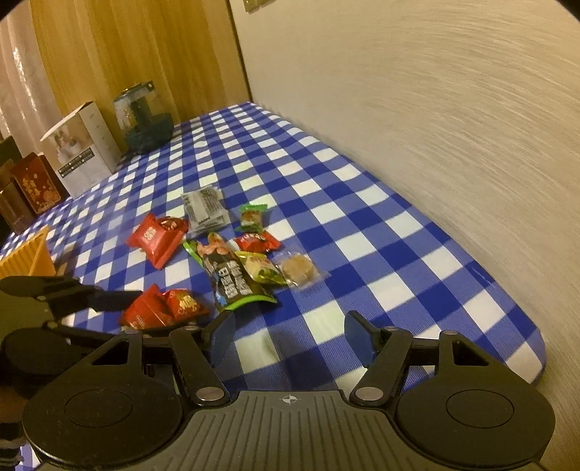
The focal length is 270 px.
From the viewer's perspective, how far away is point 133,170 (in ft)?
1.615

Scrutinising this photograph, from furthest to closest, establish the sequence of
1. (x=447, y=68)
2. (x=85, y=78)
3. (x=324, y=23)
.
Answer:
(x=85, y=78) → (x=324, y=23) → (x=447, y=68)

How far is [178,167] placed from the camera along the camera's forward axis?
43.8 centimetres

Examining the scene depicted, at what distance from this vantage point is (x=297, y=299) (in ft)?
0.684

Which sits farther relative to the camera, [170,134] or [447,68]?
[170,134]

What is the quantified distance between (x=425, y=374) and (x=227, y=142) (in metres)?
0.475

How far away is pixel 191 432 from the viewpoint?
0.142 ft

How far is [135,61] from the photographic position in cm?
47.0

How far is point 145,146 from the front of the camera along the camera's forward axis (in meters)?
0.529

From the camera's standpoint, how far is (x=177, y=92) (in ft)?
1.887

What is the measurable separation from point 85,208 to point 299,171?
17.37 inches

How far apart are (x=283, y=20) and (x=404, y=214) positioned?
353mm

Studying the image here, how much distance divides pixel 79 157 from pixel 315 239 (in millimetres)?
569

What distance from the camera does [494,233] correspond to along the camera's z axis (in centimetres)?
16.8

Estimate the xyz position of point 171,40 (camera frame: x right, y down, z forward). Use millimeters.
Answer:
(-291, -524, 475)

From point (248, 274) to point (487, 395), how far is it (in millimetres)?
195

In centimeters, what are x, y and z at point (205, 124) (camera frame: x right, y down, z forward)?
(-20.2, -31.1, 59.0)

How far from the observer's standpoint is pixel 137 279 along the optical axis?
260mm

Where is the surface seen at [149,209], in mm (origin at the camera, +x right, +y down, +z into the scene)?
(-203, -62, 359)

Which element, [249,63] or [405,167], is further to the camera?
[249,63]

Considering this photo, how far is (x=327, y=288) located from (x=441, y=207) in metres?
0.132

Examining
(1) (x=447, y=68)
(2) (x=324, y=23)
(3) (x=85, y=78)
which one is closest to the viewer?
(1) (x=447, y=68)

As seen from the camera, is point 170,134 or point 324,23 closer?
point 324,23
